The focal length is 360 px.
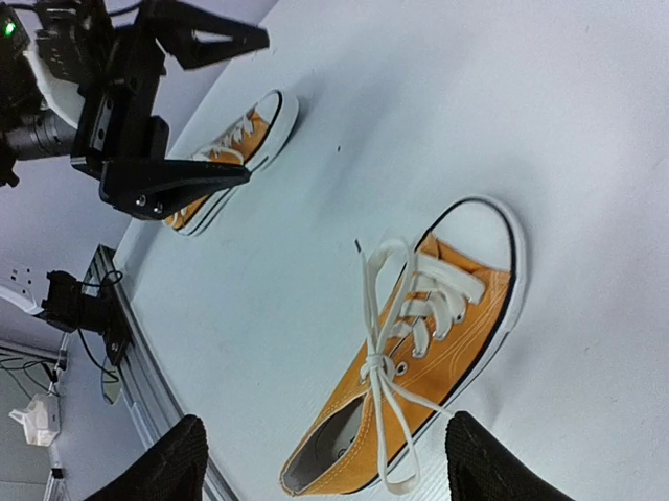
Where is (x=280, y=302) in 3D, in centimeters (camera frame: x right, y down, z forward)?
(-4.7, 5.2, 36.3)

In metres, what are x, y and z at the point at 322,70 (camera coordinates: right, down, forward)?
(-0.006, -0.251, 0.458)

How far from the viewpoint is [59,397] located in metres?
0.67

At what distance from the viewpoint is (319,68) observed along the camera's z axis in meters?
0.46

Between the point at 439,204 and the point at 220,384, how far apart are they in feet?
0.98

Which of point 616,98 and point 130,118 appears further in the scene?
point 616,98

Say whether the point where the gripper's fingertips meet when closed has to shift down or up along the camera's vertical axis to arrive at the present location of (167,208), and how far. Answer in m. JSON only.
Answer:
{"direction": "up", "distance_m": 0.077}

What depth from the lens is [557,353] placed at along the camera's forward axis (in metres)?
0.20

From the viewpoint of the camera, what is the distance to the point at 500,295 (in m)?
0.21

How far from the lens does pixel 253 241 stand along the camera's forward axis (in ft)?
1.37

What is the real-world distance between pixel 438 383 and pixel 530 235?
0.424 feet

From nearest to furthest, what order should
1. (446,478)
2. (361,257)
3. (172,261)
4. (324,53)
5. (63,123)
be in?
(63,123) → (446,478) → (361,257) → (324,53) → (172,261)

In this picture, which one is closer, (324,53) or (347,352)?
(347,352)

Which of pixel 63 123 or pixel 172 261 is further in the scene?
pixel 172 261

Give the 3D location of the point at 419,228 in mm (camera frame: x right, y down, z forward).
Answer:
(79, -19, 298)

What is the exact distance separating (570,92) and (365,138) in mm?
213

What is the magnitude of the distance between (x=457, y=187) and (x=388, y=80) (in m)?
0.17

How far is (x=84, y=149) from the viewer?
6.50 inches

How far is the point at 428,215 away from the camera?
0.30 metres

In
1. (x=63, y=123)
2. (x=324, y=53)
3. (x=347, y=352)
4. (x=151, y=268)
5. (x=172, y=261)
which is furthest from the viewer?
(x=151, y=268)

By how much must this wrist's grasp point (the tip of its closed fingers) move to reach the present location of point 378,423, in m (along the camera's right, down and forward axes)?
(0.030, 0.057, 0.113)

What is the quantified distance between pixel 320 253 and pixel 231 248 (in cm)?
14.1

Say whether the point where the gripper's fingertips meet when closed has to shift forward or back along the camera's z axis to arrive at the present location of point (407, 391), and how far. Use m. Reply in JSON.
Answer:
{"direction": "forward", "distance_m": 0.118}

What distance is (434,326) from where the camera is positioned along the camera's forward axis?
0.714 ft

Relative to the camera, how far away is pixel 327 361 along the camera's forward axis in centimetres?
30.8

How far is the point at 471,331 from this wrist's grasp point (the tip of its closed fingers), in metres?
0.15

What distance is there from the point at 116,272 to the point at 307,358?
49.8cm
